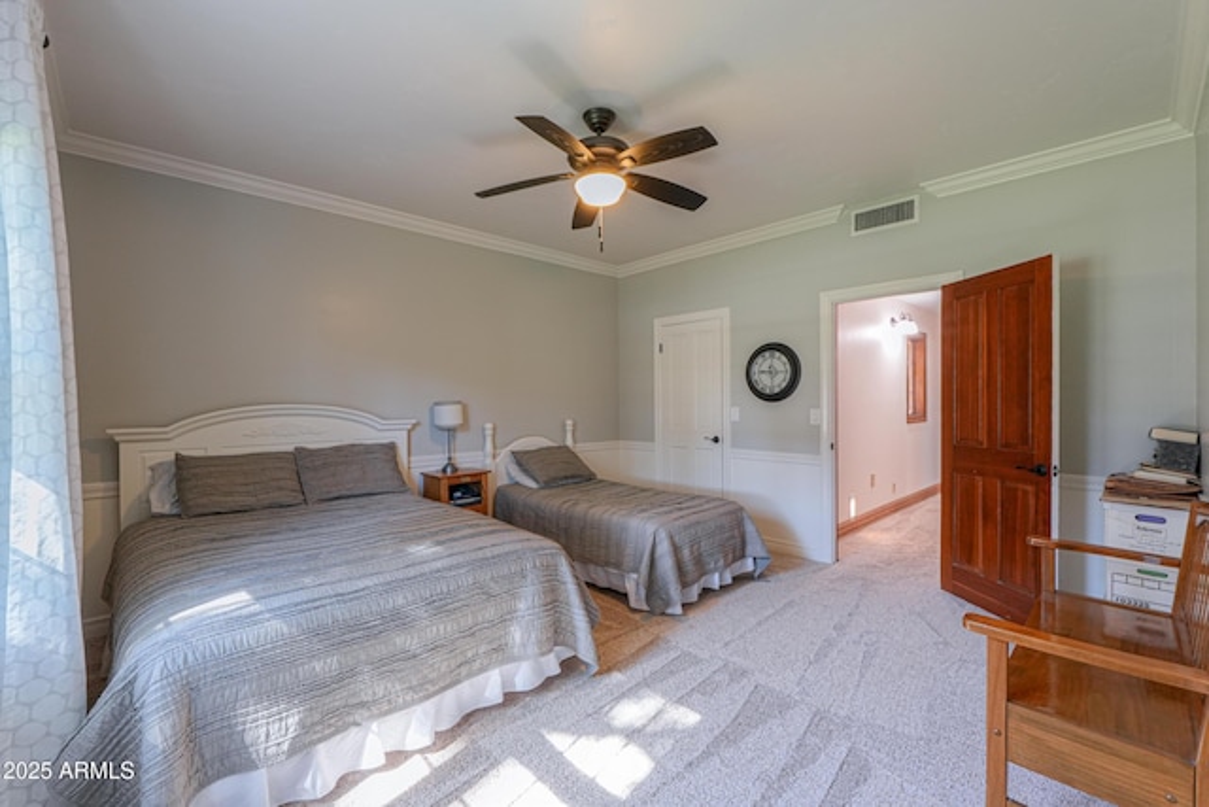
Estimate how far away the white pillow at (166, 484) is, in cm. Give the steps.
Edge pixels: (160, 461), (165, 515)
Actual size ≈ 31.0 cm
Size in pixels = √((165 − 160)² + (515 − 461)²) = 54 px
Focal length ≈ 520 px
Distance from the camera = focal length × actual size / size in pixels = 520 × 31.0 / 54 = 298.5 cm
